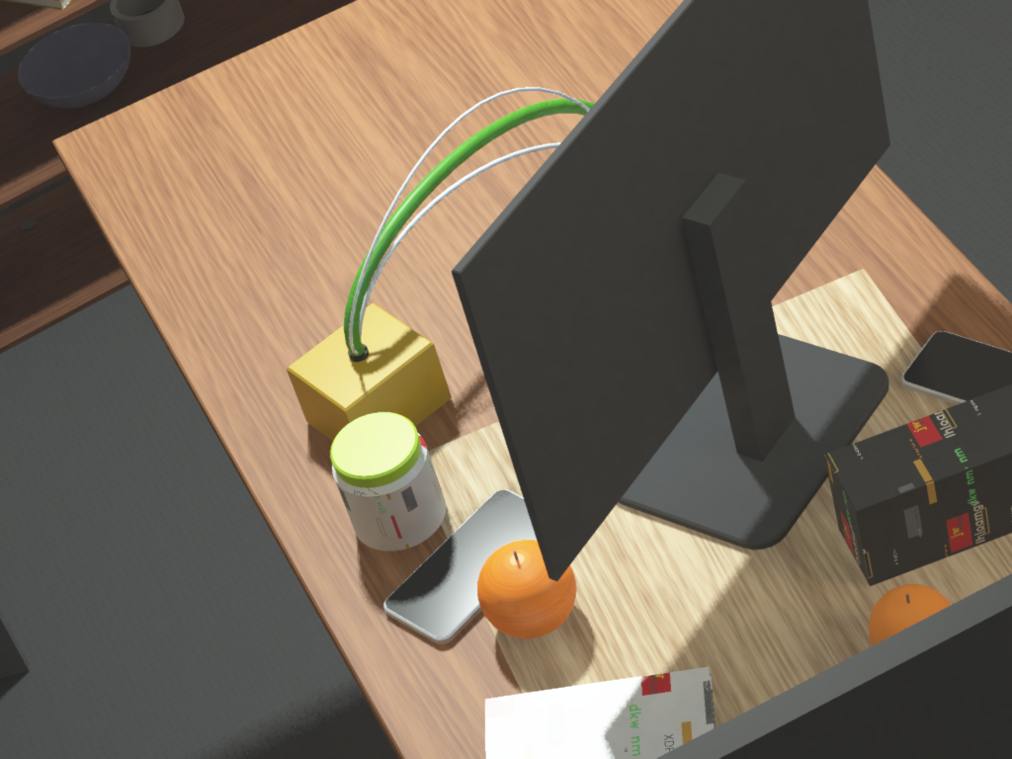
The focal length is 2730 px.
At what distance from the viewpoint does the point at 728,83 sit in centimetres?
210.6

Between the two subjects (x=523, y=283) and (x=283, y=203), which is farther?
(x=283, y=203)

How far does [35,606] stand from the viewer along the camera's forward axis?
3445 mm

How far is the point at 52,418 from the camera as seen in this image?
3684 millimetres

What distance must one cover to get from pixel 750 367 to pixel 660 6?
65.7 centimetres

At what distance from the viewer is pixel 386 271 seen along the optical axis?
8.403 feet

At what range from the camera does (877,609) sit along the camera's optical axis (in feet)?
6.834

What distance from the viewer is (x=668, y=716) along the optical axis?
210.7 centimetres

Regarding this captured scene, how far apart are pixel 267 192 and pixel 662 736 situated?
825 millimetres

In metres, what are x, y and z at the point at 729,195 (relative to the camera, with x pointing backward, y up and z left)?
(-2.107, 0.142, -0.173)

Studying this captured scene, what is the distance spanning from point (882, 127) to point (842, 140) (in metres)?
0.070

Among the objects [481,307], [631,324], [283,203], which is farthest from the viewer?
[283,203]

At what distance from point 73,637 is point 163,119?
855 millimetres

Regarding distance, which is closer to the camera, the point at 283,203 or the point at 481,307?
the point at 481,307

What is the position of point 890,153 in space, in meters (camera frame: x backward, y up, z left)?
(-3.690, 0.305, -0.520)

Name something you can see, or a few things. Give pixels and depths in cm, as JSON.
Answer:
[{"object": "phone", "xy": [458, 569], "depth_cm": 226.6}]

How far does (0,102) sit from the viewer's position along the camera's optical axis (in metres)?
3.825

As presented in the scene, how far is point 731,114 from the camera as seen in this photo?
2.123m
